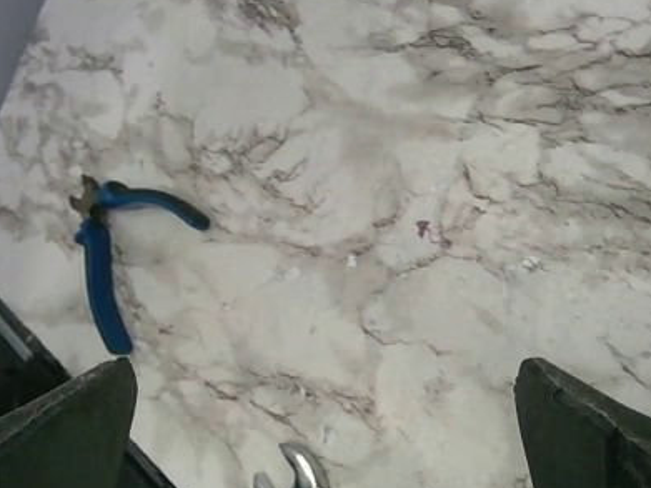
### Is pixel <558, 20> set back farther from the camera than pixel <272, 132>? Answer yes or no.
No

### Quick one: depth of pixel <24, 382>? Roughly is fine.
51 cm

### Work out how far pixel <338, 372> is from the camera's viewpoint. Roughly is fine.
35 cm

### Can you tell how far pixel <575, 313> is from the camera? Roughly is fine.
28 cm

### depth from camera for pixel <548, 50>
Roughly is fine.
32 cm

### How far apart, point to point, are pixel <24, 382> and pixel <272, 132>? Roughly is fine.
28 cm

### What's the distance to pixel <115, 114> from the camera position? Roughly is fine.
54 cm

